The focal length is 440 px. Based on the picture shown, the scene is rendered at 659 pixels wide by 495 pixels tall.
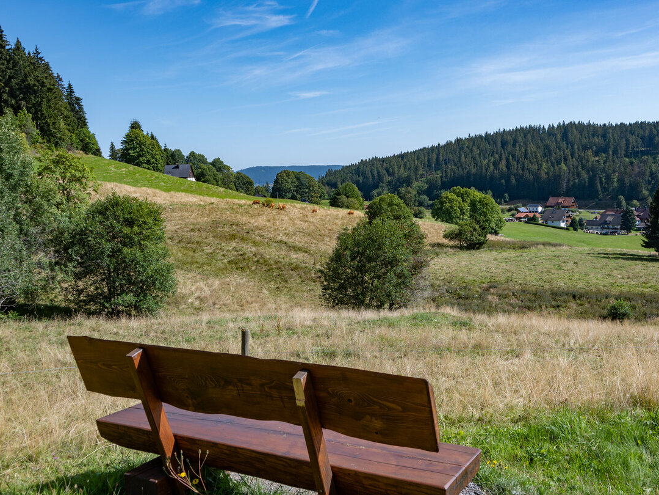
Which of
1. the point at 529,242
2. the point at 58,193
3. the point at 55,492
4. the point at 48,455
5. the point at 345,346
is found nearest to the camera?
the point at 55,492

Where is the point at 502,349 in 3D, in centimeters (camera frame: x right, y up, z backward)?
(332, -196, -826)

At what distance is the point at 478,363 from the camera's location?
23.5 ft

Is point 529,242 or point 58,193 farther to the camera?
point 529,242

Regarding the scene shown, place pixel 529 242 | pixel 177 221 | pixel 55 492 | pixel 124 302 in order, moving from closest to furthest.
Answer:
pixel 55 492
pixel 124 302
pixel 177 221
pixel 529 242

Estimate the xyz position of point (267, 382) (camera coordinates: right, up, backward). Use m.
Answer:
(-0.33, -0.74, -2.48)

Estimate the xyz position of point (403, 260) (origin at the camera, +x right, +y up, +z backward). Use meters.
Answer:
(3.49, -0.59, -20.70)

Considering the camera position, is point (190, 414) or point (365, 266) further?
point (365, 266)

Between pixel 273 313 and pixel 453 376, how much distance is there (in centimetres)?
1261

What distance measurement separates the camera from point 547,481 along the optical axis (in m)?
3.23

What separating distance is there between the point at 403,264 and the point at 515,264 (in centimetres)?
3062

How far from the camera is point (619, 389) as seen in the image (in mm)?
4724

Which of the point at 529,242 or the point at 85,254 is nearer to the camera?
the point at 85,254

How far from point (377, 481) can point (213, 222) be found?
4387 centimetres

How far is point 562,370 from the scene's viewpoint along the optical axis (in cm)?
567

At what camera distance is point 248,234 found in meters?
42.0

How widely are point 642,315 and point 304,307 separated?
19506mm

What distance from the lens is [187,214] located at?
47088 millimetres

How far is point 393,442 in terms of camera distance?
220cm

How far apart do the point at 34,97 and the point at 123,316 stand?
65.4 m

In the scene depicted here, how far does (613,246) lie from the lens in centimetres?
7253

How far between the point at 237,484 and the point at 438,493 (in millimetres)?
1814

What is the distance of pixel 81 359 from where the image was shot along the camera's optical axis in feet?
10.8
